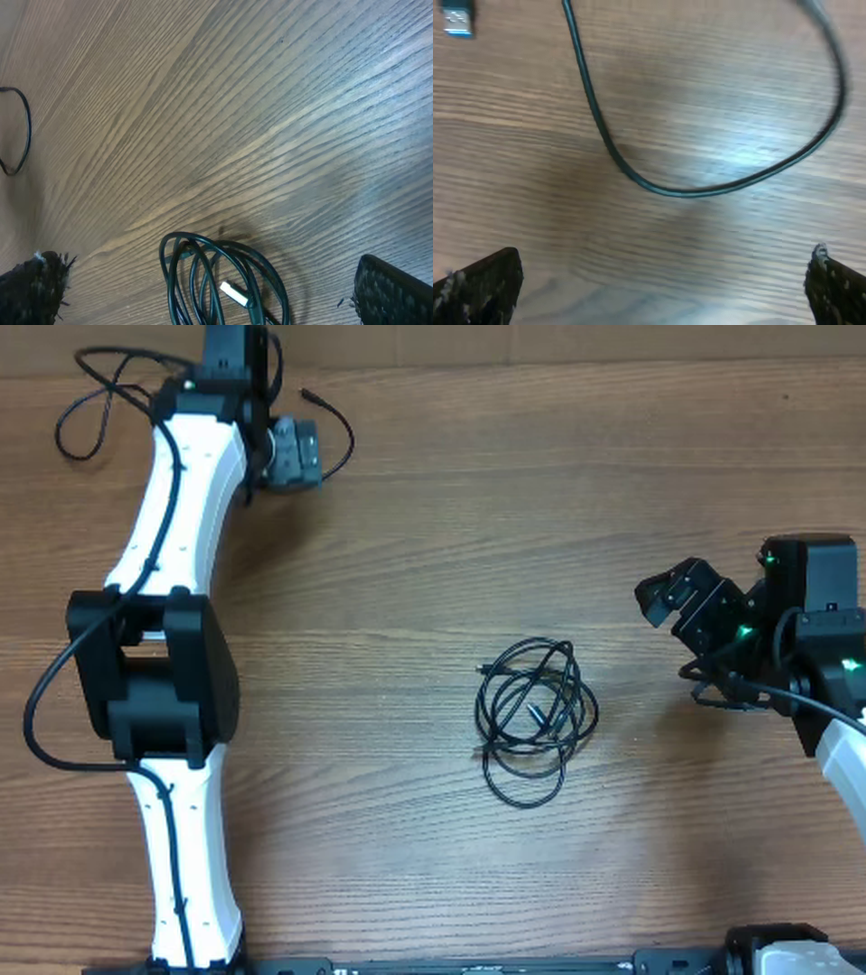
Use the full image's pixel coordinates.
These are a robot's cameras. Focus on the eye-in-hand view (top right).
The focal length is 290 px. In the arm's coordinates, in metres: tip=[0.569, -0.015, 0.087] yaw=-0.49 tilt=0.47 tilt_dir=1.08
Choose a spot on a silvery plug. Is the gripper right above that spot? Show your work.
Silvery plug: pixel (458, 18)
Spot straight below the gripper: (665, 218)
Offset right in the picture: about -0.127 m
Offset up in the picture: about 0.121 m
Picture right, in the arm's axes = (cos(yaw), sin(yaw)) = (cos(-0.49), sin(-0.49)) = (0.882, -0.471)
Picture up, in the arm's axes = (-sin(yaw), cos(yaw)) = (0.471, 0.882)
Move = offset right * picture right + offset up * picture up = -0.127 * (0.882, -0.471) + 0.121 * (0.471, 0.882) = (-0.055, 0.167) m
Target = tip + move = (0.569, -0.015) + (-0.055, 0.167) = (0.514, 0.152) m
Distance to move = sqrt((-0.055)^2 + 0.167^2) = 0.176 m
Lined up (within 0.02 m)? 0.176 >= 0.02, so no
